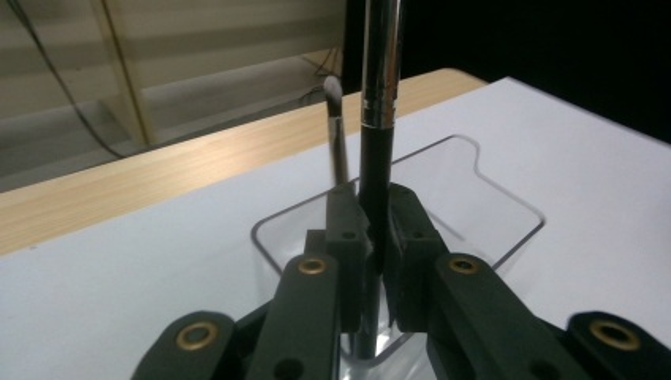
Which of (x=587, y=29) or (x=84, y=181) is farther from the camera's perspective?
(x=587, y=29)

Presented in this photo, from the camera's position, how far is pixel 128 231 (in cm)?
23.5

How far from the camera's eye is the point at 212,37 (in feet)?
4.25

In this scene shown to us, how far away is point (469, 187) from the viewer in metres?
0.19

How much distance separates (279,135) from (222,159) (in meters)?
0.07

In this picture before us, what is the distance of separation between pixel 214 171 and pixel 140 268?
0.428ft

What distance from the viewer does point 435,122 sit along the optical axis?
1.319ft

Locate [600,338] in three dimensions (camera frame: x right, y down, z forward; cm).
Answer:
(4.0, 2.2, 5.2)

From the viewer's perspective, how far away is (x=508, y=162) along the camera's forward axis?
355mm

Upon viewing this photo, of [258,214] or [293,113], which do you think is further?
[293,113]

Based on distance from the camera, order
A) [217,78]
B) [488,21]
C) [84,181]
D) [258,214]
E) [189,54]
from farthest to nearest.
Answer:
1. [217,78]
2. [189,54]
3. [488,21]
4. [84,181]
5. [258,214]

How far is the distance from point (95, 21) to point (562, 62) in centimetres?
134.4

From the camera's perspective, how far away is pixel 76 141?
129.2 cm

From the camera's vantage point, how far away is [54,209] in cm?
27.0

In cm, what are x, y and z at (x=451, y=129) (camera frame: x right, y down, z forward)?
(13.3, -7.0, 39.3)

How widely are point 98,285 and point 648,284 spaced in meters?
0.38

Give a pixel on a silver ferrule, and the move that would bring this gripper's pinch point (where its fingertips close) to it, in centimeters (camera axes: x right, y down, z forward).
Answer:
(377, 119), offset (0.0, -2.4, -3.3)

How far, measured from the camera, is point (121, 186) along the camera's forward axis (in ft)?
0.98
